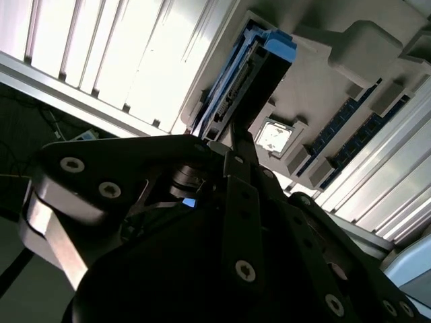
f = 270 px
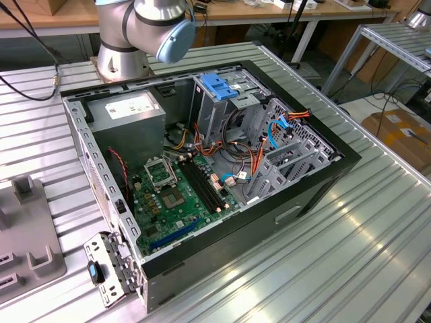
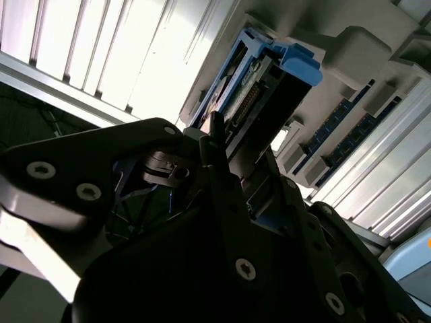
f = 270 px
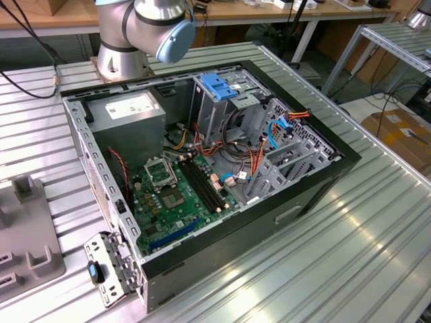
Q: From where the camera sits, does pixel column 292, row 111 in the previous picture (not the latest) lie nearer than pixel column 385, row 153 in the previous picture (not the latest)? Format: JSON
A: {"answer": true}
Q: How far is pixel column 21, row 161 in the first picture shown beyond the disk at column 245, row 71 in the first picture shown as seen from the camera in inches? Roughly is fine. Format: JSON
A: {"answer_in": 47}
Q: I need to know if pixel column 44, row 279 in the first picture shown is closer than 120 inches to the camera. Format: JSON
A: {"answer": true}
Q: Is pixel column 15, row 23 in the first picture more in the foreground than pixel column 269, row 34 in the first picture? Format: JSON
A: {"answer": false}
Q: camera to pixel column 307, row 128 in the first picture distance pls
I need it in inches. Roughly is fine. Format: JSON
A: {"answer_in": 12}
